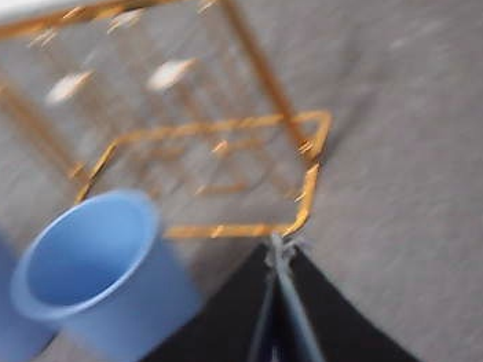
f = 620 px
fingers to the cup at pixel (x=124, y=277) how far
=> ~207 millimetres.
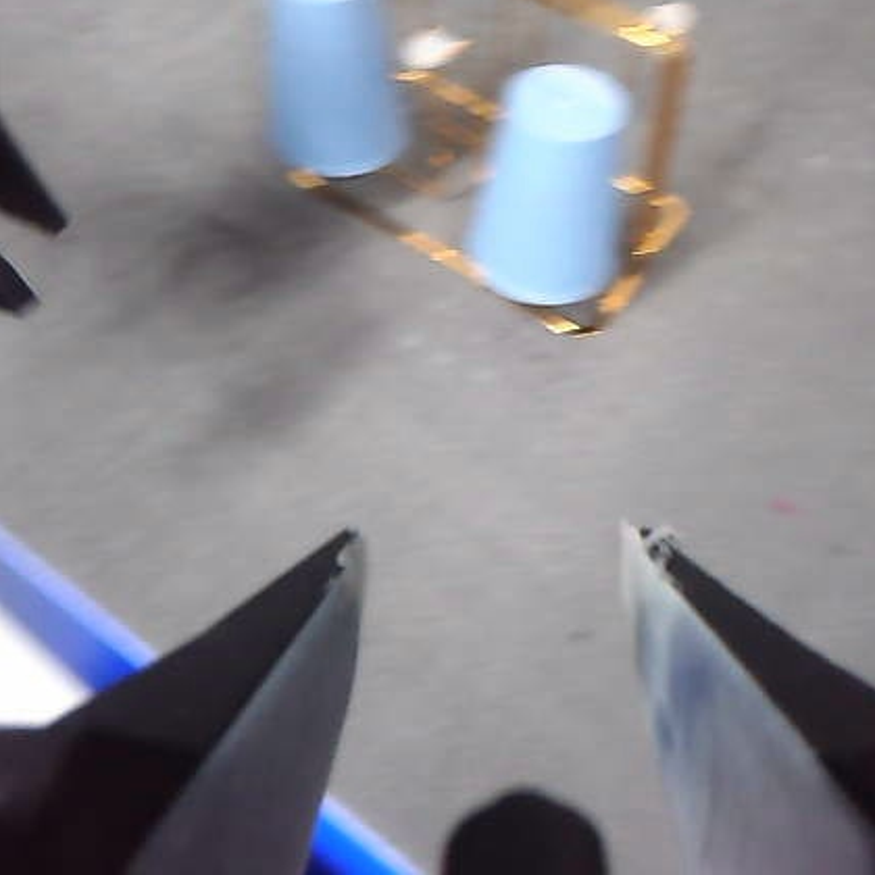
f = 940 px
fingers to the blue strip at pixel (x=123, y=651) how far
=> ~380 millimetres.
